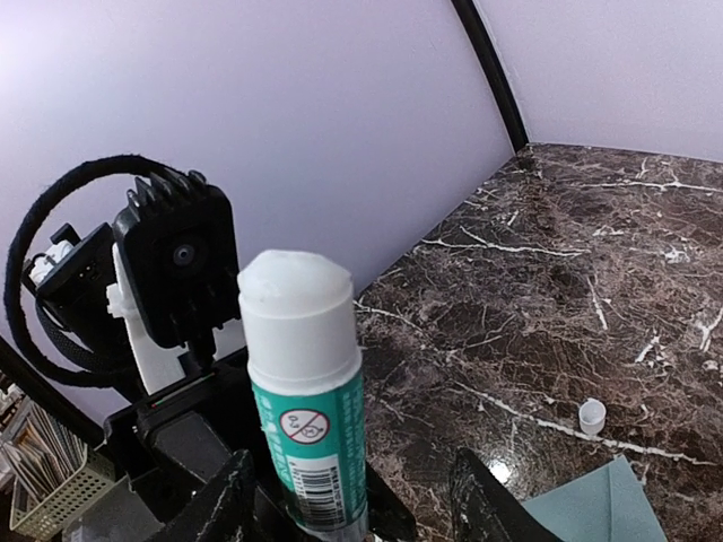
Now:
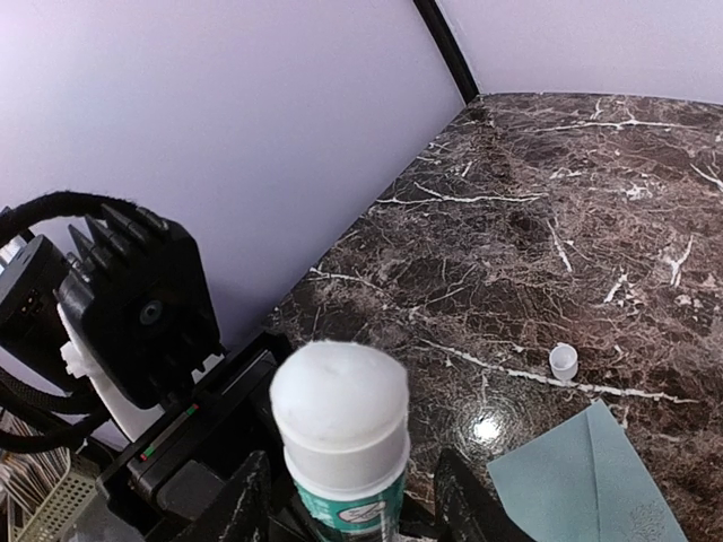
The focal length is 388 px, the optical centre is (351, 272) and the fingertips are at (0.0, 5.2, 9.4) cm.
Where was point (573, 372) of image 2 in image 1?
[599, 427]
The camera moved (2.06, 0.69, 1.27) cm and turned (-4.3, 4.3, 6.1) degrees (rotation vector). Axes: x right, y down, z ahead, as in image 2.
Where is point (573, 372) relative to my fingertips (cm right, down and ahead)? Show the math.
In image 1: (599, 427)
Lens distortion: too large to triangulate
Depth ≈ 28.0 cm
Right of the camera ≈ 18.5 cm
Down from the camera ≈ 8.3 cm
From the fingertips = (right, down, depth) − fingertips = (18.5, 8.3, 28.0) − (0.0, 5.2, 9.4) = (18.5, 3.1, 18.6) cm
Is that point where the fingertips would close? no
